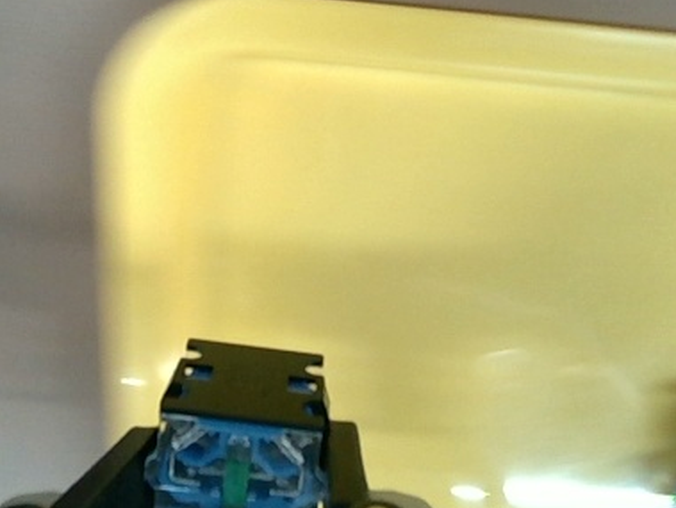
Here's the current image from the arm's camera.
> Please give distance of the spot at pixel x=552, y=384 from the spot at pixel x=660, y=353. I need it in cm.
4.1 cm
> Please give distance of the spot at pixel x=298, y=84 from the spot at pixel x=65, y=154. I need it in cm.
7.6 cm
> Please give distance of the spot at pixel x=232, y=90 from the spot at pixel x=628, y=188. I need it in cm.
13.2 cm
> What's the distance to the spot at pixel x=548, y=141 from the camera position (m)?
0.220 m
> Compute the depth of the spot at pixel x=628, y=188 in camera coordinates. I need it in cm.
23.1 cm
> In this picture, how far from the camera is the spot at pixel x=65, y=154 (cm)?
20.9 cm
